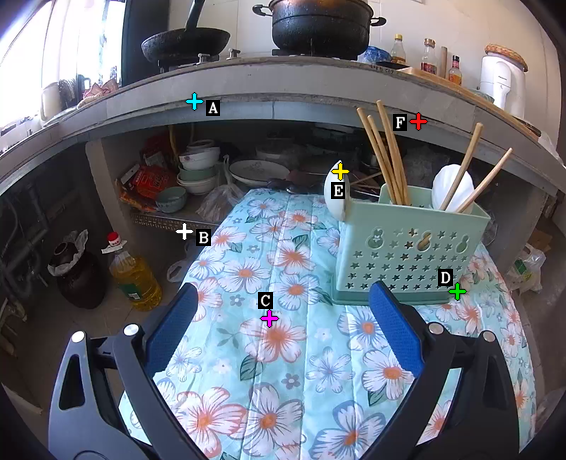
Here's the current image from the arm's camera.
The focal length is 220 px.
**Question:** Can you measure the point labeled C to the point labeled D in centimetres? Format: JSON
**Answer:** {"result_cm": 28.5}

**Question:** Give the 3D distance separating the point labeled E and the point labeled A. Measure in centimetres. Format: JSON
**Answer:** {"result_cm": 31.7}

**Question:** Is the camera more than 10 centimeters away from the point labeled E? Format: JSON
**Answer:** {"result": true}

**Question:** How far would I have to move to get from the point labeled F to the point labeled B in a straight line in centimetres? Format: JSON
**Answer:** {"result_cm": 68.7}

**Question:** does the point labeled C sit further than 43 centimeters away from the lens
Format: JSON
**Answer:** {"result": false}

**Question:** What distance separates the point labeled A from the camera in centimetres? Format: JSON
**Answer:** {"result_cm": 32.9}

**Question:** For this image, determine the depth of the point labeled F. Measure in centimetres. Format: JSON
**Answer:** {"result_cm": 31.0}

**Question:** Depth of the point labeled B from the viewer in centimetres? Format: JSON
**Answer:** {"result_cm": 64.1}

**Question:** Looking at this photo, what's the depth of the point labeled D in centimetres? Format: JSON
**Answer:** {"result_cm": 24.5}

